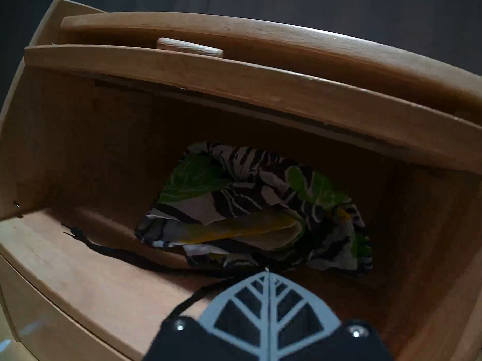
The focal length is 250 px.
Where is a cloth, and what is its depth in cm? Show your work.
Location: (237, 206)
Endpoints: (158, 198), (362, 220)
Size in pixels = sqrt((362 - 158)**2 + (220 - 198)**2) = 205 px
Actual size ~ 22.1 cm
Distance from the camera = focal length * actual size / size in pixels = 250 * 22.1 / 205 = 27.0 cm
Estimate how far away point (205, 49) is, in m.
0.143
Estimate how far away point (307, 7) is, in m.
0.798
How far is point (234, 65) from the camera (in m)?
0.127
